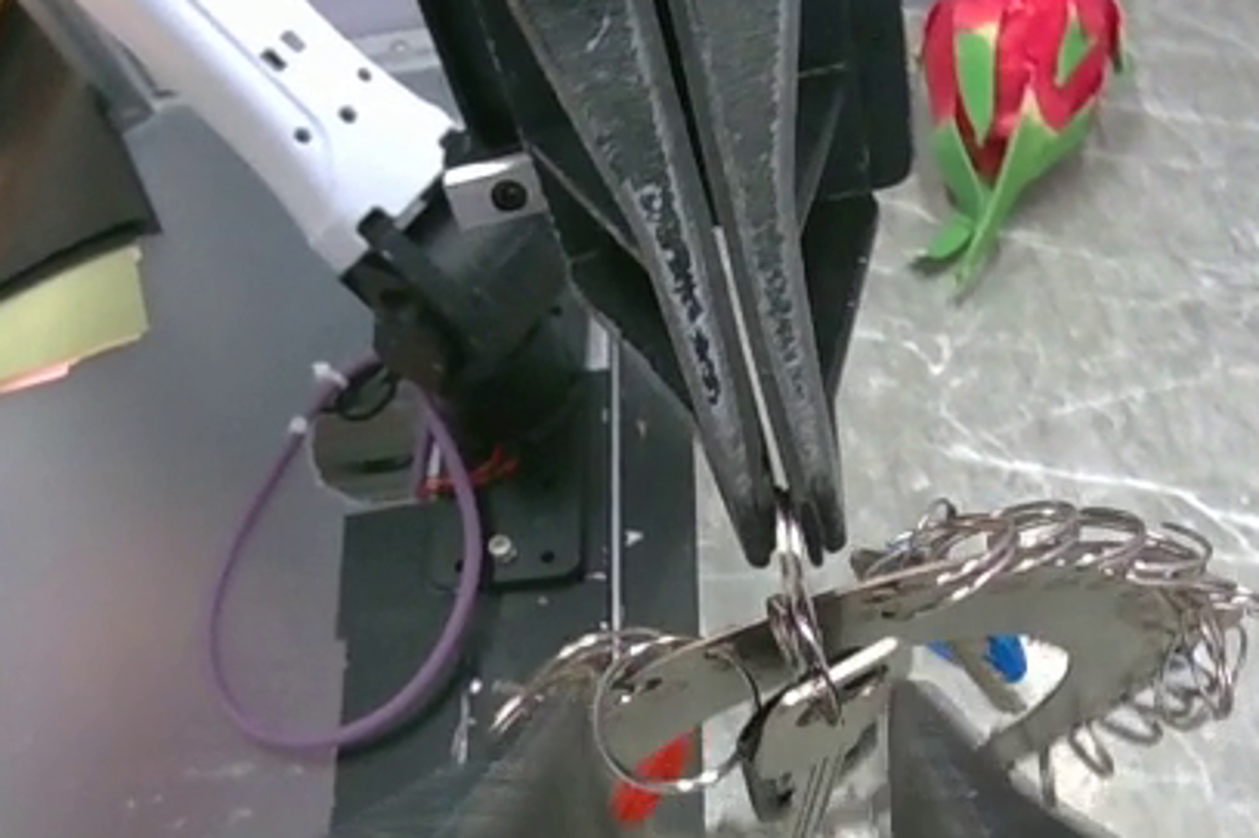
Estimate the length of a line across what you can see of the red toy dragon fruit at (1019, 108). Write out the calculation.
Physical size ≈ 7.8 cm
Edge pixels: (932, 108), (1093, 108)
Size in pixels = 1093 - 932 = 161 px
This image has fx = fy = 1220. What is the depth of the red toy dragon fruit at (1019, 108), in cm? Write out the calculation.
Distance = focal length * physical size / size in pixels = 1220 * 7.8 / 161 = 59.1 cm
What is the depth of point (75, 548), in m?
0.587
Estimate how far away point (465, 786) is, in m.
0.107
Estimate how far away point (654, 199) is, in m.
0.144
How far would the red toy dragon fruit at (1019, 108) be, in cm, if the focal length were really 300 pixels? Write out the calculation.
Distance = focal length * physical size / size in pixels = 300 * 7.8 / 161 = 14.5 cm
